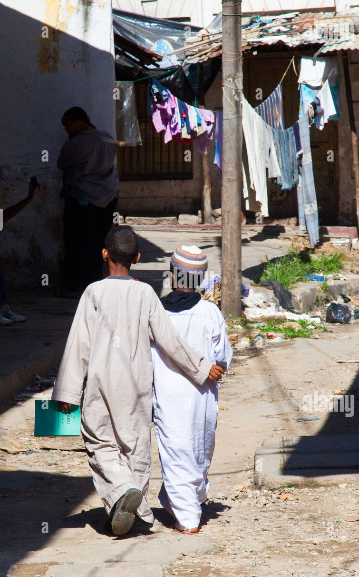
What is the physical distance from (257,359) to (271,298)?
3.70 metres

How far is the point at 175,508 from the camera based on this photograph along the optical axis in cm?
689

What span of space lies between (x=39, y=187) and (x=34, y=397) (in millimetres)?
4171

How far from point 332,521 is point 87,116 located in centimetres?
922

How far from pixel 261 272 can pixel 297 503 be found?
11993mm

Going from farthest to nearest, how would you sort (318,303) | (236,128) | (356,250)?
(356,250), (318,303), (236,128)

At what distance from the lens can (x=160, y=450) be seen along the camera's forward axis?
275 inches

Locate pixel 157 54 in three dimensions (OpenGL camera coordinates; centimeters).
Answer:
(-33, 351, -2263)

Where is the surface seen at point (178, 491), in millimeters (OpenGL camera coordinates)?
(-4, -929, -6875)

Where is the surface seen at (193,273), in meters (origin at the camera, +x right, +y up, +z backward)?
(0.06, 0.07, -7.01)

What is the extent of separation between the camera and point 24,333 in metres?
13.3

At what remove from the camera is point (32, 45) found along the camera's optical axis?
1644cm

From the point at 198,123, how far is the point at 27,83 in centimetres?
683

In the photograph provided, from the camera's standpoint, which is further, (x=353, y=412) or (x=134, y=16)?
(x=134, y=16)

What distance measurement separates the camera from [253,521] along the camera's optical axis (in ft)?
24.0

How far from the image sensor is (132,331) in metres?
6.66

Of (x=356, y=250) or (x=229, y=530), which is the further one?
(x=356, y=250)

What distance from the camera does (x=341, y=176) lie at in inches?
1054

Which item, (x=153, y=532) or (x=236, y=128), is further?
(x=236, y=128)

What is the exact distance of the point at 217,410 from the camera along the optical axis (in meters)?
7.16

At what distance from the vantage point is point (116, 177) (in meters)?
16.5

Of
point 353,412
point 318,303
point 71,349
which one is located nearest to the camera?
point 71,349

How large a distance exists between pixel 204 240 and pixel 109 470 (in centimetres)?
1820
